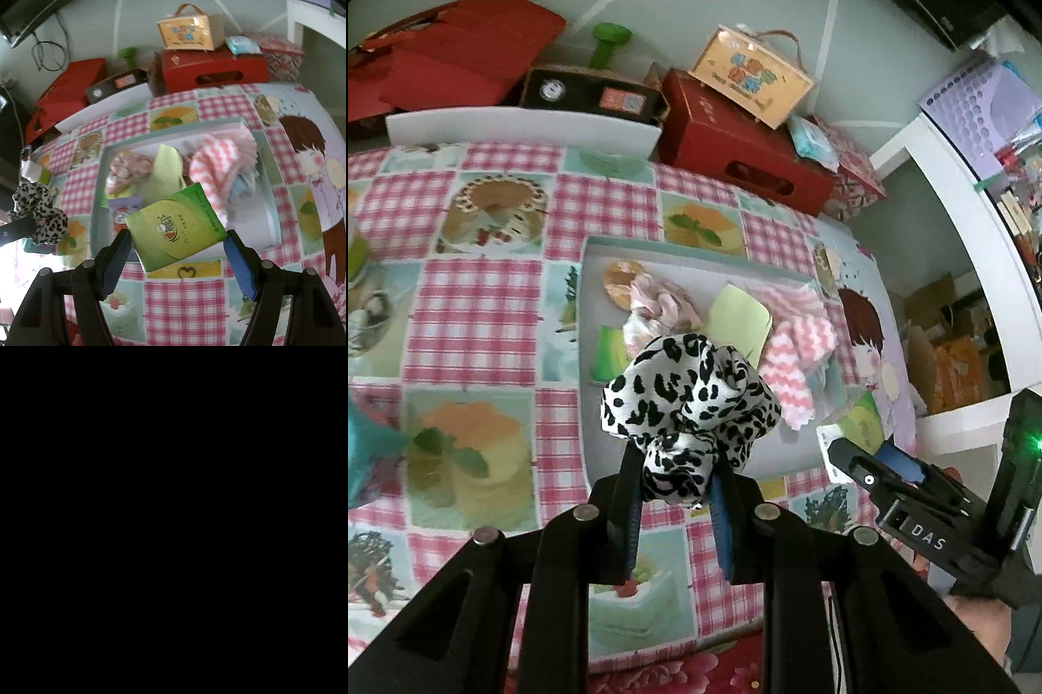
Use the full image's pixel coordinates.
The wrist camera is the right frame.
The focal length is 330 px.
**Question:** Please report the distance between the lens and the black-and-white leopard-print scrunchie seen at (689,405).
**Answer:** The depth is 97 mm.

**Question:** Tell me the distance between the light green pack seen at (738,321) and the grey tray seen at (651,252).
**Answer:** roughly 111 mm

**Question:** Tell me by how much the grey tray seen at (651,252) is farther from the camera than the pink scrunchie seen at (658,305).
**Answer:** The grey tray seen at (651,252) is farther by 52 mm.

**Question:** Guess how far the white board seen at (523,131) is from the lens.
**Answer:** I'd estimate 319 mm.

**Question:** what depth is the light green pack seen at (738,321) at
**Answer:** About 307 mm.

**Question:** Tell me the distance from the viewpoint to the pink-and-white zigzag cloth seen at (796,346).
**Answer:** It's roughly 326 mm from the lens.

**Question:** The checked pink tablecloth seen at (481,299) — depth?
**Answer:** It's 243 mm away.

